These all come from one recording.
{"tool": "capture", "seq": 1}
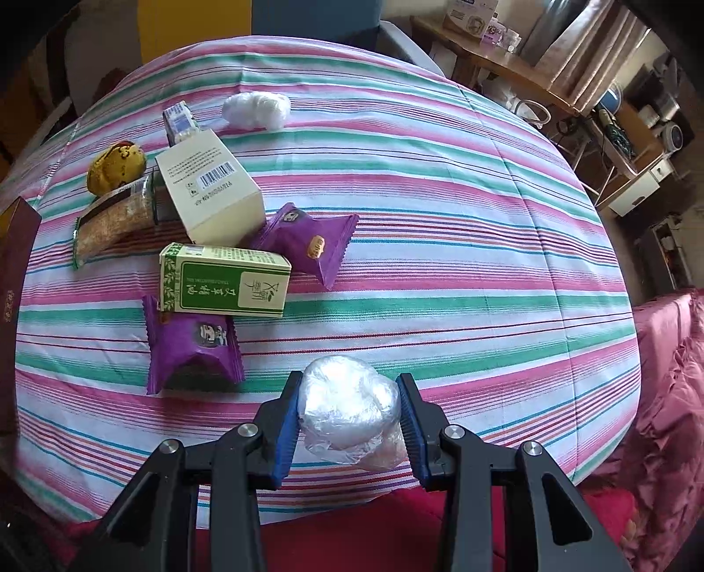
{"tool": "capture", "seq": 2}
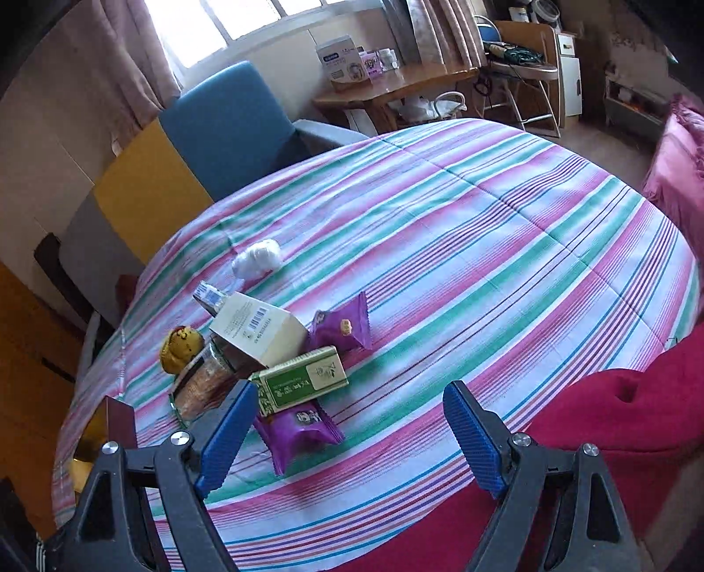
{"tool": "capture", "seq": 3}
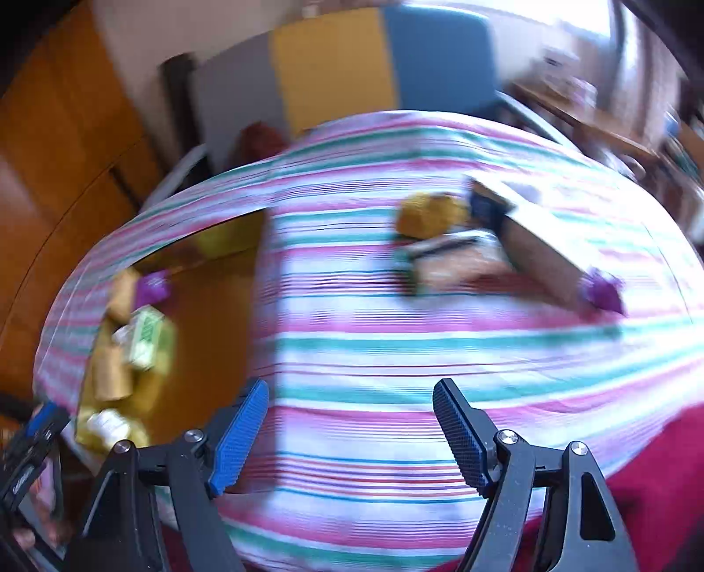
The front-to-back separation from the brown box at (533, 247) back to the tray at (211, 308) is 3 inches.
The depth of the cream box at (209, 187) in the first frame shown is 5 inches.
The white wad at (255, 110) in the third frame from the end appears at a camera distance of 8 inches.
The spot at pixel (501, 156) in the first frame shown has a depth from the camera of 11 inches.
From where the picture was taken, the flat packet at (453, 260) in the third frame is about 9 inches away.
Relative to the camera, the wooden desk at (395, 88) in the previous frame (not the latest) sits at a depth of 25 inches.
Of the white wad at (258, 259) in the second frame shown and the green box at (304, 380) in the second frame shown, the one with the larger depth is the white wad.
